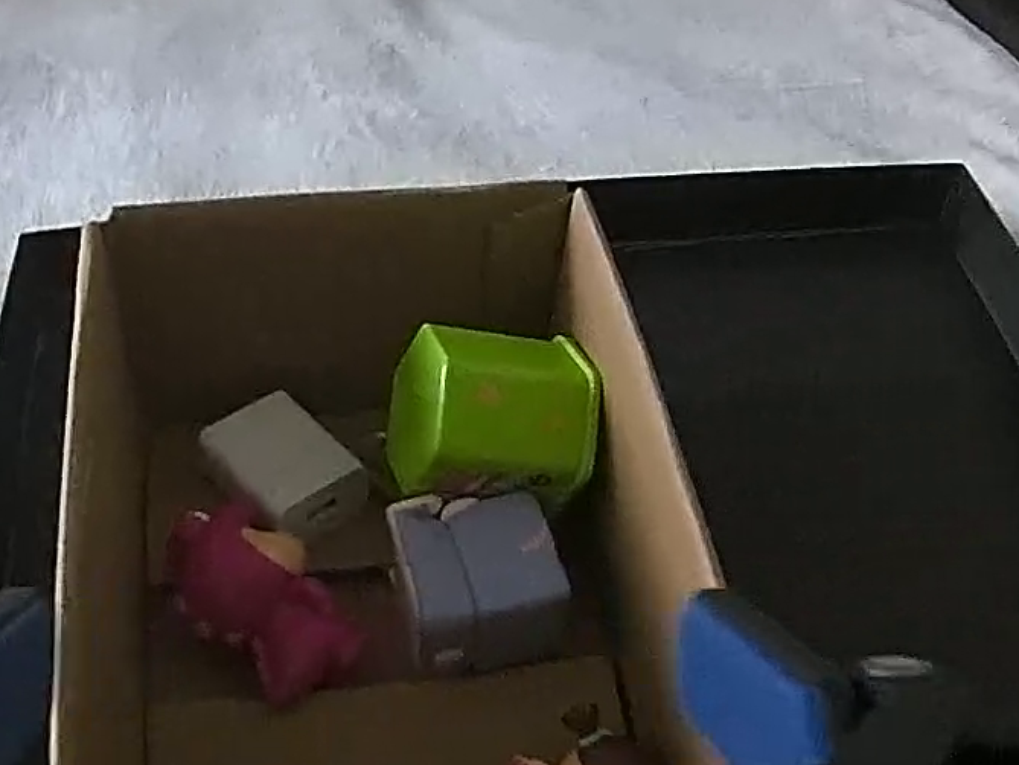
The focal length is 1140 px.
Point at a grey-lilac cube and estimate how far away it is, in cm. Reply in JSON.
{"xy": [480, 581], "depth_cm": 30.0}
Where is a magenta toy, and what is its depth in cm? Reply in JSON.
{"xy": [256, 604], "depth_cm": 30.7}
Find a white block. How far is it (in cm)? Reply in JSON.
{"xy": [282, 476], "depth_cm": 34.5}
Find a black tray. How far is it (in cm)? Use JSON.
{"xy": [888, 418], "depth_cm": 38.9}
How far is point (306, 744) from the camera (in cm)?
30.1
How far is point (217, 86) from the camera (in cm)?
57.5
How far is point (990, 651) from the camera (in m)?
0.319
